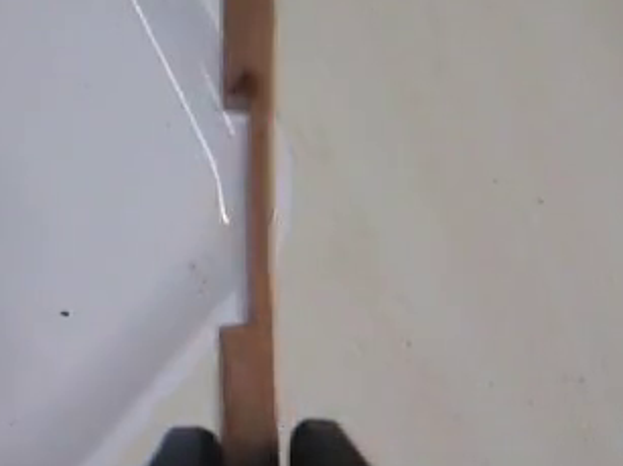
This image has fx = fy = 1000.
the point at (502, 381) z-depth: 38.5 centimeters
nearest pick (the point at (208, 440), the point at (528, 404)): the point at (208, 440)
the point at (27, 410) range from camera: 21.3 centimeters
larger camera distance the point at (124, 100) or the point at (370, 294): the point at (370, 294)
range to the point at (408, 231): 33.3 centimeters
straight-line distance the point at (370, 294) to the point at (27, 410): 13.2 centimeters
